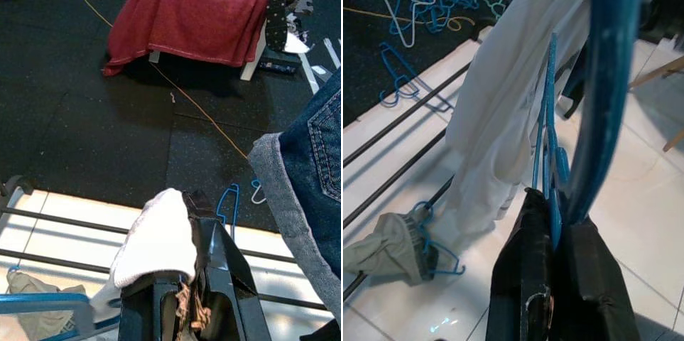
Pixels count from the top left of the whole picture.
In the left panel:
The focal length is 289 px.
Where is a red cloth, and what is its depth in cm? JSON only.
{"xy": [190, 28], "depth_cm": 105.6}
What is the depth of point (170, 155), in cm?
107.5
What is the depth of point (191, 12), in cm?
102.7
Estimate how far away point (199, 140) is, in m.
1.14
